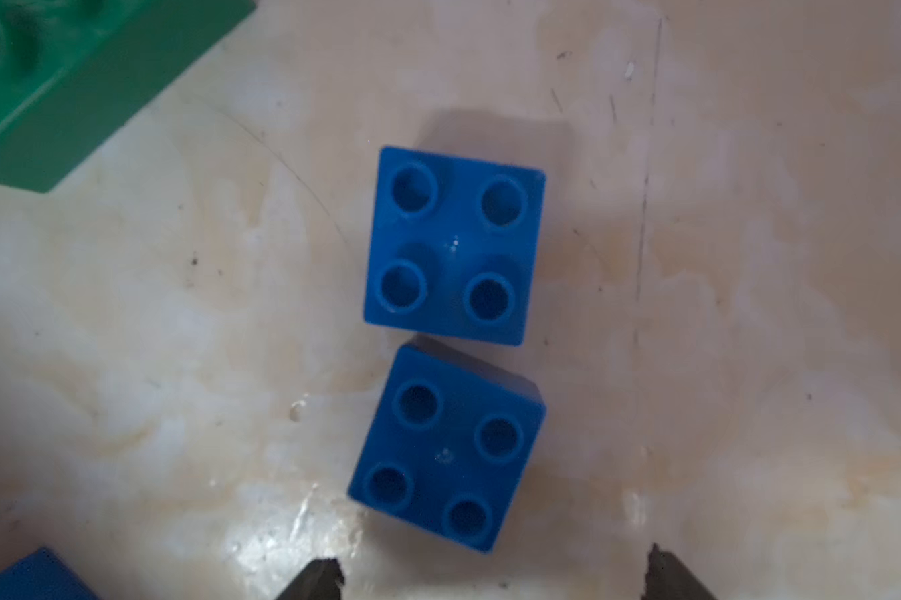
### For the green brick @ (x=16, y=45), the stationary target, which direction must the dark blue lego brick @ (x=457, y=212) be moved horizontally in the image?
left

### width of the dark blue lego brick @ (x=457, y=212) more than 1.7 cm?
yes

### Considering only the image's vertical axis, to reach the dark blue lego brick @ (x=457, y=212), which way does the green brick @ (x=16, y=45) need to move?
down

